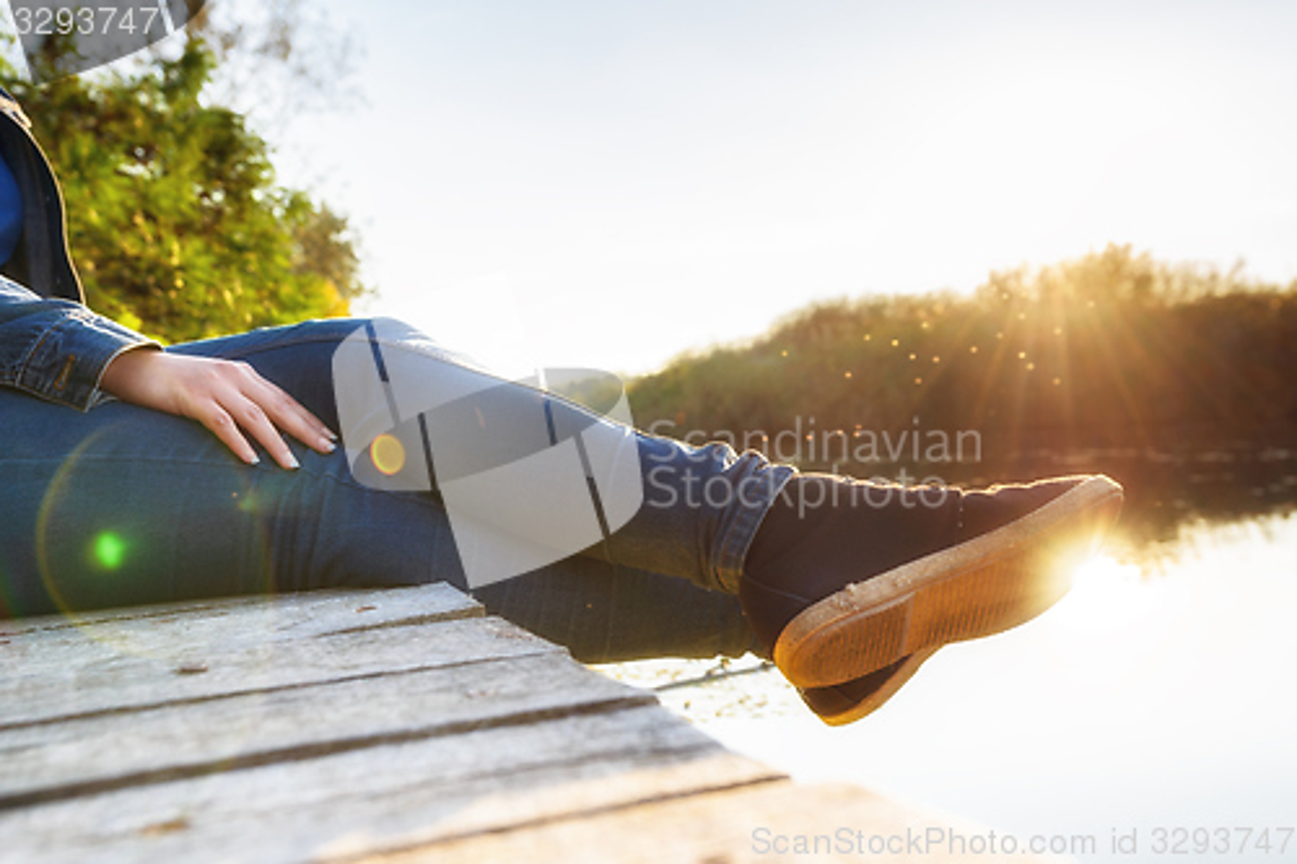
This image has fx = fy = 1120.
Camera distance of the jacket cuff in mm? Tell me briefly.
Answer: Somewhere near 772 millimeters.
Camera distance of the rubber shoe sole at pixel [948, 592] in mm? Tell me briefly.
Answer: Somewhere near 783 millimeters.
Camera distance of point [862, 598] in mm? Tell me briefly.
Answer: Somewhere near 756 millimeters.
Camera distance of point [63, 553] in mm? Tell me briefly.
Answer: Somewhere near 761 millimeters.
Camera distance of point [92, 582] in mm? Tell me briefly.
Answer: Somewhere near 774 millimeters.
